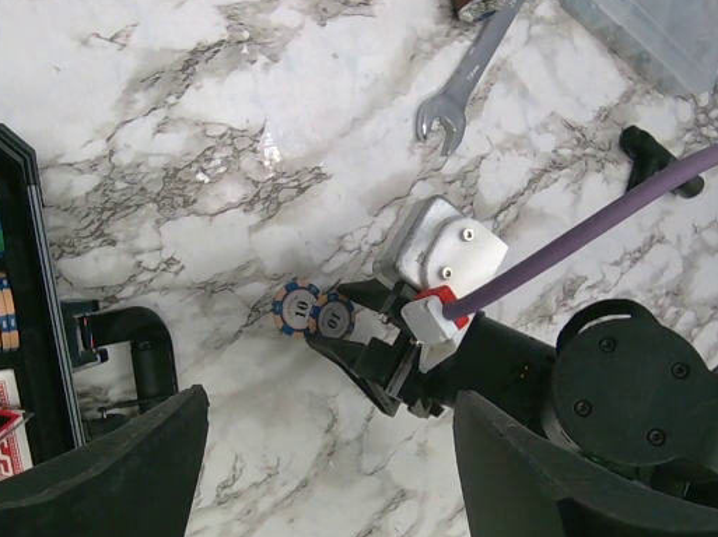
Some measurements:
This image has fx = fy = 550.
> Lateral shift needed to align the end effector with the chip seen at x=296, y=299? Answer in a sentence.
Compared with the fingertips, the chip seen at x=296, y=299 sits off to the side by 3.4 cm left.
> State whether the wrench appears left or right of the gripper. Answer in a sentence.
Compared with the jaws, the wrench is off to the right.
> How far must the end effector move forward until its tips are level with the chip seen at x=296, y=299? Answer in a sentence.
Looking down the gripper's axis, the fingertips are behind the chip seen at x=296, y=299 by 18.3 cm.
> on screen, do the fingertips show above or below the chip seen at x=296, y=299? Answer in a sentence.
In the photo, the fingertips are below the chip seen at x=296, y=299.
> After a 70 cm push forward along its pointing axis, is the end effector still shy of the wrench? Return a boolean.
false
